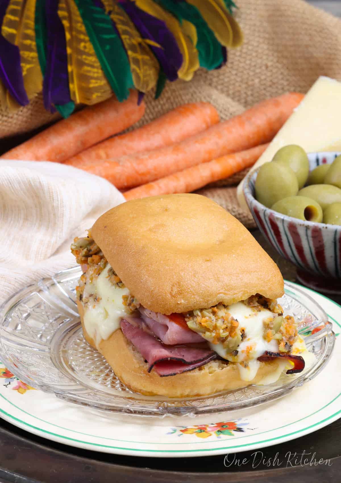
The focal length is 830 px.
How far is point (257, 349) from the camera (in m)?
0.327
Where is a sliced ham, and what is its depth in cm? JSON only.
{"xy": [165, 352], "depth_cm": 32.3}
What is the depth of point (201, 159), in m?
0.609
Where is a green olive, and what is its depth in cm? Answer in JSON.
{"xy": [300, 208], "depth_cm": 42.5}
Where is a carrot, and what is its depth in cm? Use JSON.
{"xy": [201, 145], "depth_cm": 60.8}
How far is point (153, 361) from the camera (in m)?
0.321
